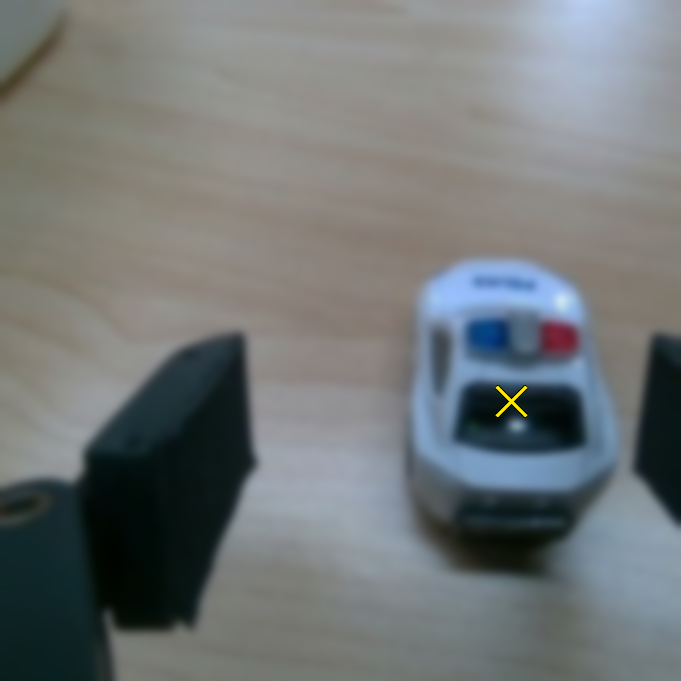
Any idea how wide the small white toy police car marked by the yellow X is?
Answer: 3.7 centimeters.
